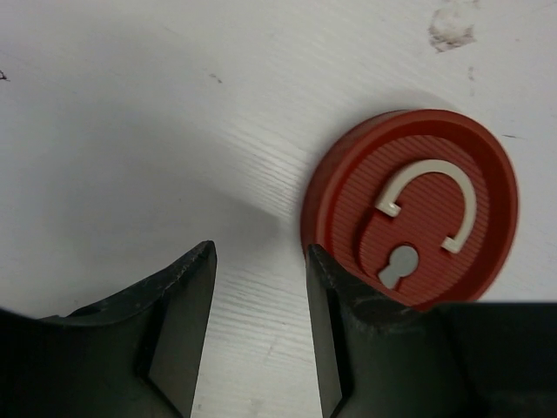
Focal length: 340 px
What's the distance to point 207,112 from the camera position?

~155 millimetres

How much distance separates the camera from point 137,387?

~69 millimetres

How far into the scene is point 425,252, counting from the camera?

~175 millimetres

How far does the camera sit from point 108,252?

~158 millimetres

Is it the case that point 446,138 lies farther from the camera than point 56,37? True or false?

true

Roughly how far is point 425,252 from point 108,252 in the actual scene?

~155 millimetres

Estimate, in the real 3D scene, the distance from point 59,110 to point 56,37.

~29 millimetres

